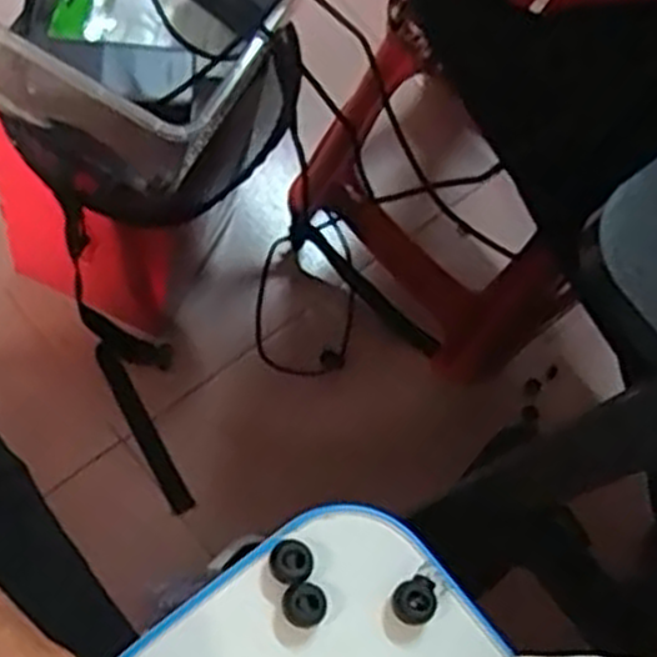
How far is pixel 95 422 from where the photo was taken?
3.420ft

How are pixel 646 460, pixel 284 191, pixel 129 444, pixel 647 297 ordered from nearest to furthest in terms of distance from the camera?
pixel 647 297 → pixel 646 460 → pixel 129 444 → pixel 284 191

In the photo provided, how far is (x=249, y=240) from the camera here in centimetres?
116.1

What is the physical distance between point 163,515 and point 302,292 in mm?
333

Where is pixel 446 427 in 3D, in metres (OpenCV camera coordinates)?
(0.140, 0.120, 1.131)

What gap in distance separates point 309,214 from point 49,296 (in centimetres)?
31.9

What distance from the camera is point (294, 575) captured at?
1.206 ft

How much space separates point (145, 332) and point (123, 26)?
0.348 metres

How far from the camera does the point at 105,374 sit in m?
1.062

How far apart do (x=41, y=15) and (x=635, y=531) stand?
0.644 meters

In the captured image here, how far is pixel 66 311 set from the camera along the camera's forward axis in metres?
1.072

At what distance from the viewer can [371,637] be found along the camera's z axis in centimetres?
37.5

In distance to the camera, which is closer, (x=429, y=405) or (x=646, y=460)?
(x=646, y=460)

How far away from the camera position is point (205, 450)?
1128mm

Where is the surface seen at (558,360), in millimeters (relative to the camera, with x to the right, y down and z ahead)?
(276, 40, 1160)

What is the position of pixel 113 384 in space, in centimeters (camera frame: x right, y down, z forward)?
(-25.0, 6.4, 106.3)

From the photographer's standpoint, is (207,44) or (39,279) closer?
(207,44)

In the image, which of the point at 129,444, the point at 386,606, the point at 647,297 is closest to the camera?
the point at 647,297

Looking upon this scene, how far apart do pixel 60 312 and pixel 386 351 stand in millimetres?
395

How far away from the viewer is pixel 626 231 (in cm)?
34.9

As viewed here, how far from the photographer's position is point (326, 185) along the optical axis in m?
1.067

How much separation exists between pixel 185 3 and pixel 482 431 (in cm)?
58.1
